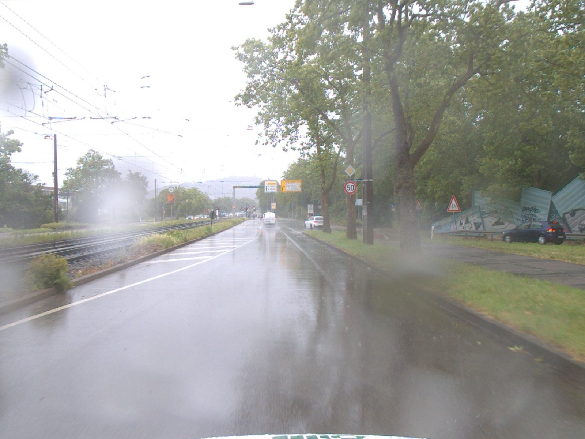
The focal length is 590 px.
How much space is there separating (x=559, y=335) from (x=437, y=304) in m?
3.88

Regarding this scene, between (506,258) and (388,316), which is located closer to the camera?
(506,258)

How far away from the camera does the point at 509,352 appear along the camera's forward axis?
6.86 m

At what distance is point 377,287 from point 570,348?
21680 mm

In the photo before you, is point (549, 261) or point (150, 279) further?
point (549, 261)

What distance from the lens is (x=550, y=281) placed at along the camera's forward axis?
1314 centimetres

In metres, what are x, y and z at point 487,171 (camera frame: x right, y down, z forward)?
(14.68, -3.45, 44.54)

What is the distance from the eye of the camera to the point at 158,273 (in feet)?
50.3

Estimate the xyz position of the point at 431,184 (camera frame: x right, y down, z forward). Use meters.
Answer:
(11.98, -2.88, 51.05)

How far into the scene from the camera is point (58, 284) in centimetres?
1109

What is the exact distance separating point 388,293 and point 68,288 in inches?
746

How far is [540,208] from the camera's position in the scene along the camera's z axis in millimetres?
42898

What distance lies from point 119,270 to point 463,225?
37.2m

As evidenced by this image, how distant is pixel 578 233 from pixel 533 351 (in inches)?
1406

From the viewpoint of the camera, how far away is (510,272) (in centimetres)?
1540

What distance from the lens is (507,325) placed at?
7797 millimetres

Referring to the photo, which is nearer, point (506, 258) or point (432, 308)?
point (432, 308)

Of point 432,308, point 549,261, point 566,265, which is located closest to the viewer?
point 432,308

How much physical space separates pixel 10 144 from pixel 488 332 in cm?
4860

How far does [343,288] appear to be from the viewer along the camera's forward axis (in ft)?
92.0

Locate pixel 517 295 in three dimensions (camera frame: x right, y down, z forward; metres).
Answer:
(3.81, 1.23, 10.05)

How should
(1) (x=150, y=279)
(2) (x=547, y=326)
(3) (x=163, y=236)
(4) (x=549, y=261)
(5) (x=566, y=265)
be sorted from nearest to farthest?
(2) (x=547, y=326)
(1) (x=150, y=279)
(5) (x=566, y=265)
(4) (x=549, y=261)
(3) (x=163, y=236)

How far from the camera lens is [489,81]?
19332 mm
